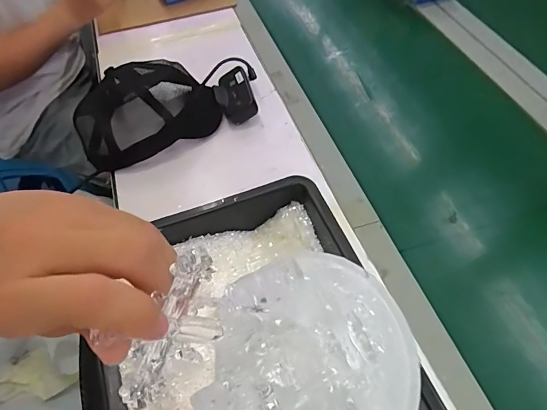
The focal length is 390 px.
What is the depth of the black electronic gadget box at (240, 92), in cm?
65.0
